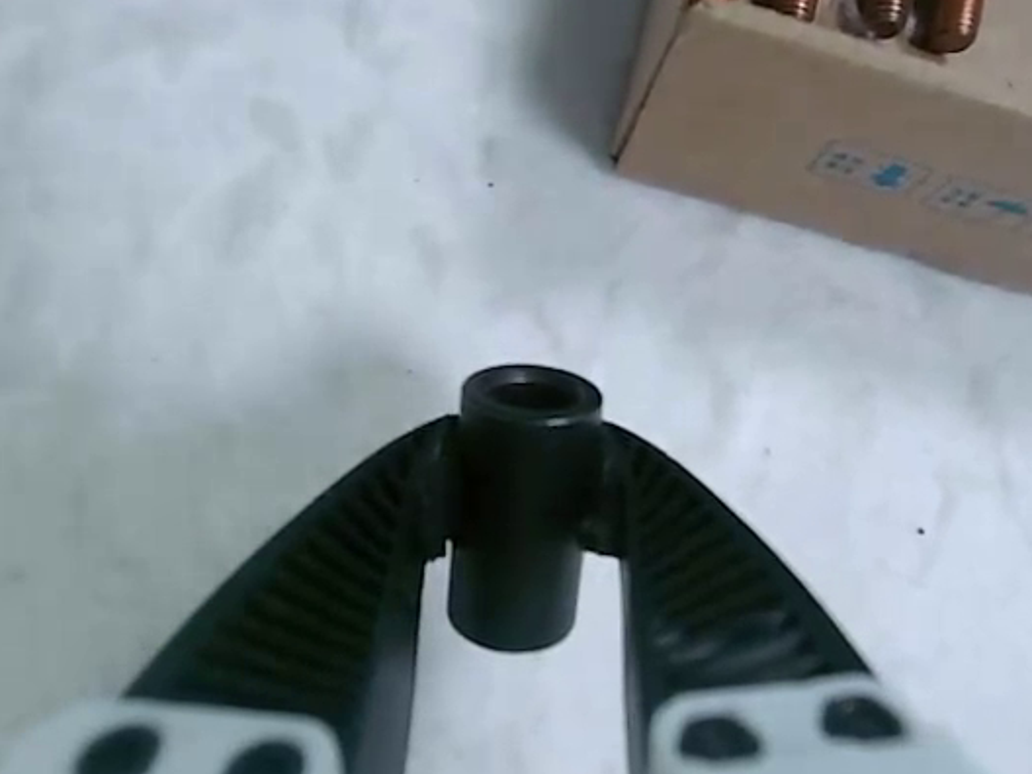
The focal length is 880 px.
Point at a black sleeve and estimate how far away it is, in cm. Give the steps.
Pixel: (524, 515)
Opposite edges: (514, 652), (532, 365)
Size in the image = √((532 - 514)² + (652 - 365)²) = 288 px
True size ≈ 4.1 cm
Depth = focal length · true size / size in the image = 880 · 4.1 / 288 = 12.5 cm
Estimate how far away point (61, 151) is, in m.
0.161
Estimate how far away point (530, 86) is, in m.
0.180
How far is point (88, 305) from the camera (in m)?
0.153
